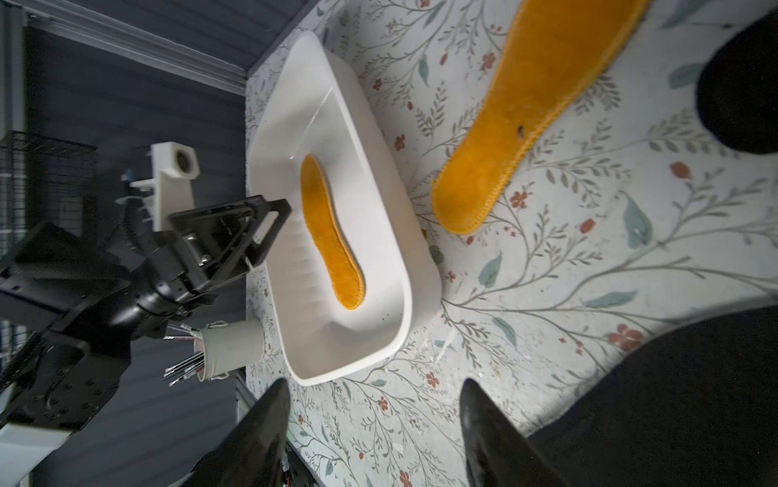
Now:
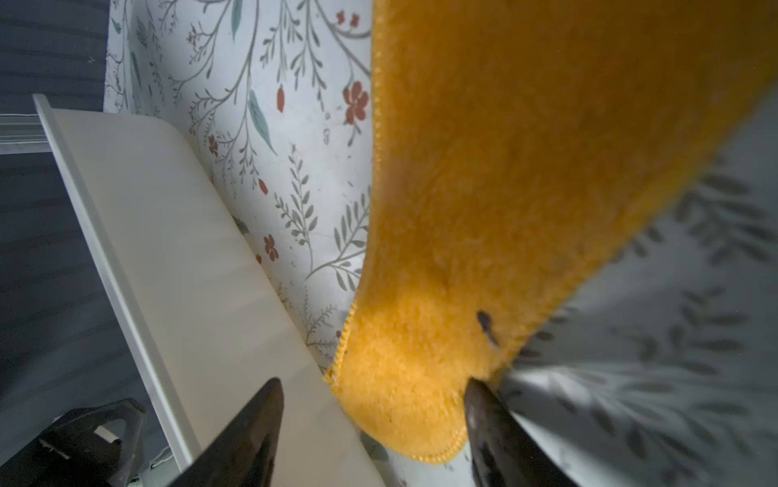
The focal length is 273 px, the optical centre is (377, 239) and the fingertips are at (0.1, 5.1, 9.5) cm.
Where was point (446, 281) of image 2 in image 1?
[510, 116]
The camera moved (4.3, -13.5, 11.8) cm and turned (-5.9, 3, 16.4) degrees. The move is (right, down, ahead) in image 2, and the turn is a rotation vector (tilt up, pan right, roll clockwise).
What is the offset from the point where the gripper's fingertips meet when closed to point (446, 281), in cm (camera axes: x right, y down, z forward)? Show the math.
Same point in image 1: (510, 116)
Lens distortion: small, but non-square pixels can throw off triangulation
Depth by eye ~ 8.8 cm
Right of the camera = (x - centre x) * depth / focal length = (446 - 377) * 8.8 / 273 = 2.2 cm
Down from the camera = (y - centre y) * depth / focal length = (281 - 239) * 8.8 / 273 = 1.4 cm
From the fingertips = (right, down, depth) - fingertips = (2.2, 1.4, 8.8) - (0.1, 5.1, 9.5) = (2.1, -3.7, -0.7) cm
Between the fingers? no
